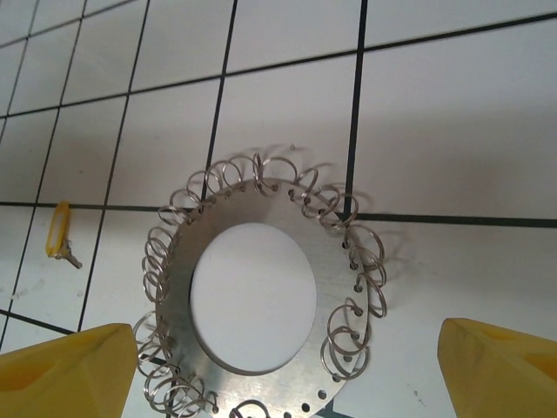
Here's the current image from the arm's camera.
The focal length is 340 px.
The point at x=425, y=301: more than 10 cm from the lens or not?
Yes.

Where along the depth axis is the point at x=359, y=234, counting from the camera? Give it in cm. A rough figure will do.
It's 18 cm away.

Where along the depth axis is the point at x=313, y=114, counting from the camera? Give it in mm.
Close to 209 mm.

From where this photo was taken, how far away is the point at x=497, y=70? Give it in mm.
Looks like 168 mm.

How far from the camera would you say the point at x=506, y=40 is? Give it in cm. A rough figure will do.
17 cm or so.

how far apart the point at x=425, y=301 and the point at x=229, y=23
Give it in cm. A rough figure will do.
Around 23 cm.

